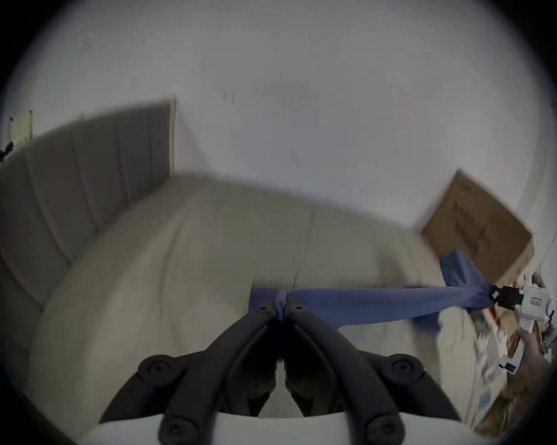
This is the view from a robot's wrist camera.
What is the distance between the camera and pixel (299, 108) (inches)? 23.5 in
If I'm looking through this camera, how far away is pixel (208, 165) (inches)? 30.3 in
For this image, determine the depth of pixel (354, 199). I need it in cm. 82.3 cm
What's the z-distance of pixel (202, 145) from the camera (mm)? 708 mm
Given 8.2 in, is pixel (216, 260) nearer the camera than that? no
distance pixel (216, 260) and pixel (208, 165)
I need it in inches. 22.3 in
